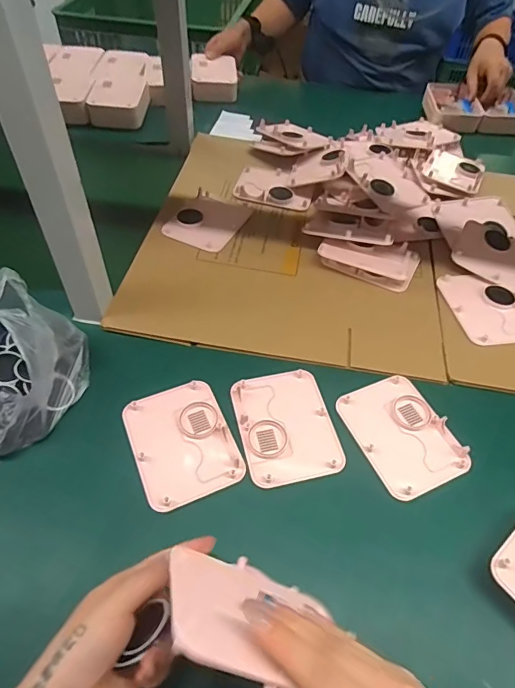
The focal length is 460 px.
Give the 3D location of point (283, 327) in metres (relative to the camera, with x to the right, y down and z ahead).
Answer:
(0.033, -0.021, 0.583)

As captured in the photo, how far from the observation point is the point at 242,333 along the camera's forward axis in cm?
57.5

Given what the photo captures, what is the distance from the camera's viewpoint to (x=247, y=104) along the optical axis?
101.5 cm

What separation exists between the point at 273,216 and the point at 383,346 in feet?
0.95

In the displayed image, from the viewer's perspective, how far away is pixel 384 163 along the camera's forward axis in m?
0.75

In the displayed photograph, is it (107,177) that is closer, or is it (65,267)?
(65,267)

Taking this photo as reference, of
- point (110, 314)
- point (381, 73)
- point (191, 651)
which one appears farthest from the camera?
point (381, 73)

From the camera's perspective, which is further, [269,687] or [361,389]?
[361,389]

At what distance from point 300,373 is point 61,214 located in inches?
11.81

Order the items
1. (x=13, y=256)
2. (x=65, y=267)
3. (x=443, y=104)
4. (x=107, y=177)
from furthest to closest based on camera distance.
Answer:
(x=13, y=256) → (x=443, y=104) → (x=107, y=177) → (x=65, y=267)

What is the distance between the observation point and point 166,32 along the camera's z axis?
70.4 centimetres

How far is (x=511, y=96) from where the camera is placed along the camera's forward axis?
1.00 m

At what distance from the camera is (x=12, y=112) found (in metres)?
0.37

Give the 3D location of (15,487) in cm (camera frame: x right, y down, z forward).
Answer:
(-22.9, 13.6, 43.3)

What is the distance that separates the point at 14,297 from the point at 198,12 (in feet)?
5.30

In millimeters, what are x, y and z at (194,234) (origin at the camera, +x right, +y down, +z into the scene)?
(-91, -159, 663)

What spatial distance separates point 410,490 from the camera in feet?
1.45

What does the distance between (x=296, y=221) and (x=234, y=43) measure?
0.61 m

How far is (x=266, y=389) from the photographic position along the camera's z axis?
1.667 feet

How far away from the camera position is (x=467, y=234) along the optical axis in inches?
25.84

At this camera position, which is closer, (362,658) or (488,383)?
(362,658)

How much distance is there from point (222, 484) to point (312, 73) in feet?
3.78

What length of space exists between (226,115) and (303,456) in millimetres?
778
